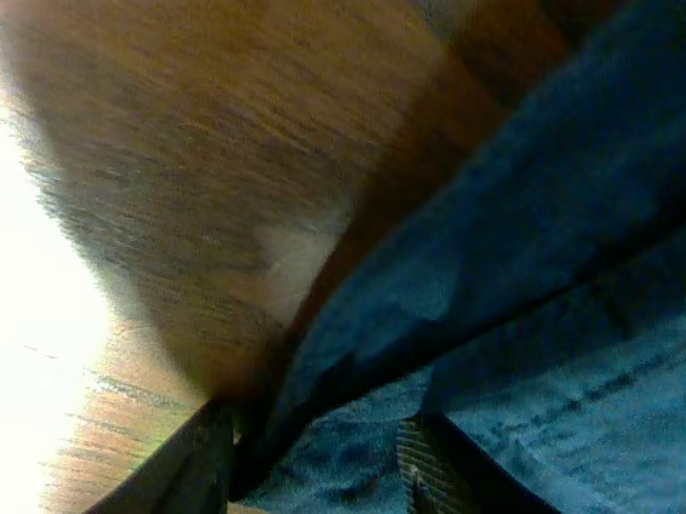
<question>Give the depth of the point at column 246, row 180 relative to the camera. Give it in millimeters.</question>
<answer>Roughly 61 mm.</answer>
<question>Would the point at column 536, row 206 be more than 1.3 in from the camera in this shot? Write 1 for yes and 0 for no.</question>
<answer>1</answer>
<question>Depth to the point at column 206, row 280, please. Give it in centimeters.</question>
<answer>Close to 7.1 cm.</answer>
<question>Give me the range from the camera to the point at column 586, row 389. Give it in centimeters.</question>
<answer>Somewhere near 9.4 cm.</answer>
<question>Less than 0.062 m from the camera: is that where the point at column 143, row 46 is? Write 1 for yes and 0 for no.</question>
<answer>1</answer>
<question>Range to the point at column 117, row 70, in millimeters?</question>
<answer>Roughly 50 mm.</answer>
